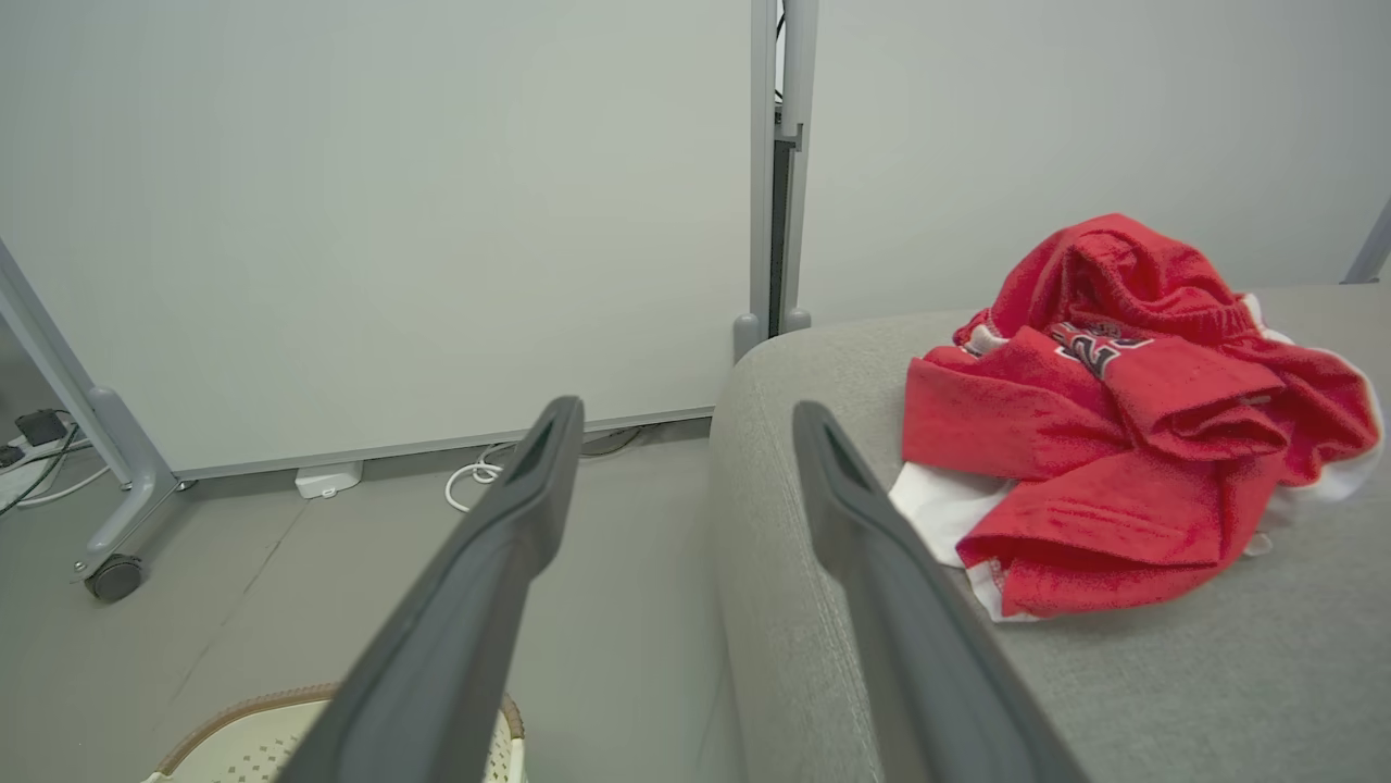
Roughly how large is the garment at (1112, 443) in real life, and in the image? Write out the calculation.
Actual size ~ 18.4 cm
Endpoints: (968, 575), (1259, 310)
Apparent size = sqrt((1259 - 968)**2 + (575 - 310)**2) = 394 px
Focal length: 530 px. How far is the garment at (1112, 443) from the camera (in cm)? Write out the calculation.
Depth = focal length * actual size / apparent size = 530 * 18.4 / 394 = 24.8 cm
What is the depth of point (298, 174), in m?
0.62
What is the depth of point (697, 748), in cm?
52.6
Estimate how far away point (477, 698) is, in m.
0.06
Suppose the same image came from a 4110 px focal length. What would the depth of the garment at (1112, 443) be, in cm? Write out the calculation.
Depth = focal length * actual size / apparent size = 4110 * 18.4 / 394 = 191.9 cm
